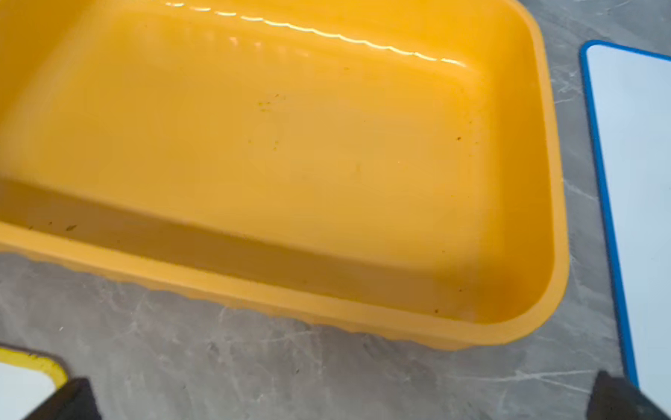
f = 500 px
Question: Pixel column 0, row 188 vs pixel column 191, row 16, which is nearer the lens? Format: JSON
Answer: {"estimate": "pixel column 0, row 188"}

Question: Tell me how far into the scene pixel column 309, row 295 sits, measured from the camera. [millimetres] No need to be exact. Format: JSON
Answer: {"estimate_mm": 235}

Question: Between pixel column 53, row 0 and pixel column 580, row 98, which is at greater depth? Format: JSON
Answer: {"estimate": "pixel column 580, row 98"}

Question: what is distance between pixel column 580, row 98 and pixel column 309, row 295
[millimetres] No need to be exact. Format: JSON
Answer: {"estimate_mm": 301}

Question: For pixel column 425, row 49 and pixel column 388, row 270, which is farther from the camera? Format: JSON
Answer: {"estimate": "pixel column 425, row 49"}

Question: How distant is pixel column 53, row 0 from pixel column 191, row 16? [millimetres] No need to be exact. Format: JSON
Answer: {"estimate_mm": 99}

